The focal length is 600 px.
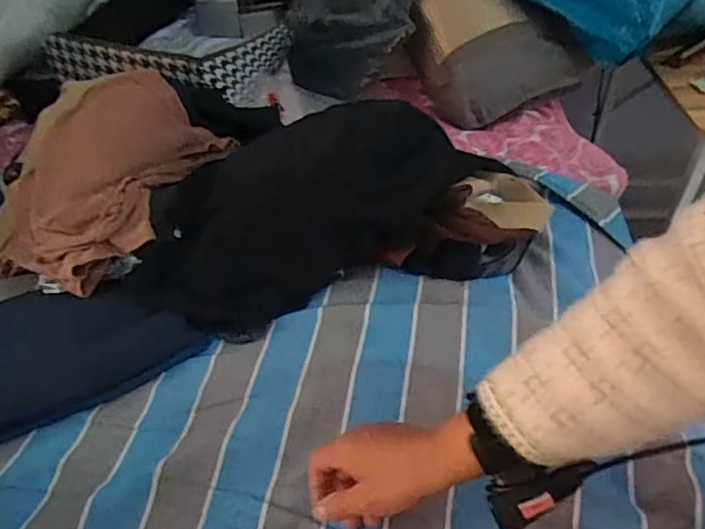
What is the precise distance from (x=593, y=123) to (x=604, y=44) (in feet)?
1.82

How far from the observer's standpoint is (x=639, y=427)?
1.305 ft

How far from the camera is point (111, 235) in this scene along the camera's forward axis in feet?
2.17

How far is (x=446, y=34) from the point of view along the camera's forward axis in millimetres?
930

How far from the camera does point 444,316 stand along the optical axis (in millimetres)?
666

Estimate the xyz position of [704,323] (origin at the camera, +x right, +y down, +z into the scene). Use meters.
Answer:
(0.208, 0.035, 0.357)

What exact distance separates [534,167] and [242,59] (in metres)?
0.48

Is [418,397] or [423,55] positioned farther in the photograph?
[423,55]

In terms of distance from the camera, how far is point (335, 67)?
100.0 cm

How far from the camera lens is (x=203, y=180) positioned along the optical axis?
0.71 meters

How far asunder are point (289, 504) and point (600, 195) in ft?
1.88

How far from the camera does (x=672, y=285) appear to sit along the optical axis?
372 mm

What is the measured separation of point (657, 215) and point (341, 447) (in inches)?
51.16

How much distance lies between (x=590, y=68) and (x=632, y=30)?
76 mm

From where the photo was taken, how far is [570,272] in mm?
759

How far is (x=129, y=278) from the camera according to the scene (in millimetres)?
675

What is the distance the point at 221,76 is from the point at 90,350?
476mm

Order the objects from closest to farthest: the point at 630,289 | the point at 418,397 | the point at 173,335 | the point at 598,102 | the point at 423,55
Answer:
1. the point at 630,289
2. the point at 418,397
3. the point at 173,335
4. the point at 423,55
5. the point at 598,102

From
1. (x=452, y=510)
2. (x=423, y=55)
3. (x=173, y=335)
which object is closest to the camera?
(x=452, y=510)

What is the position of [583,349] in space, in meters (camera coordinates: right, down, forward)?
(0.154, 0.057, 0.401)

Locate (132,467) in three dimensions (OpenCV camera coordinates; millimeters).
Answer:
(-211, 194, 568)

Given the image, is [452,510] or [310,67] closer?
[452,510]

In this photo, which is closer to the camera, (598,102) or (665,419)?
(665,419)
